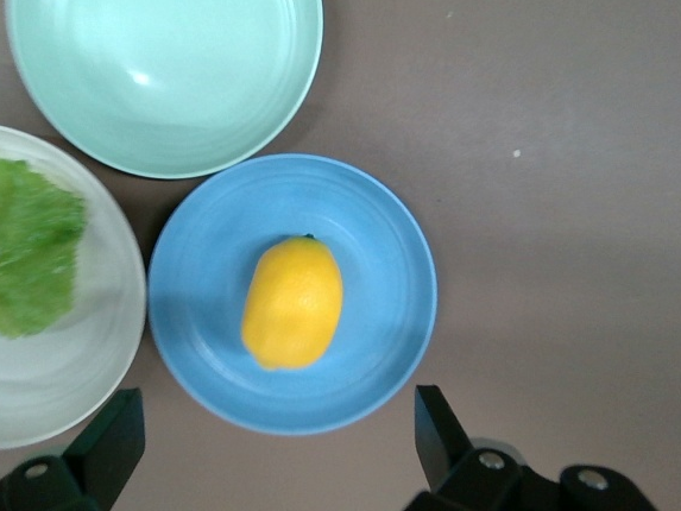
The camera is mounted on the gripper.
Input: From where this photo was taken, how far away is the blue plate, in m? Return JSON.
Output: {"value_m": 0.319}
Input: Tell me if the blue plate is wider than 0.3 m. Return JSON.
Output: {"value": false}
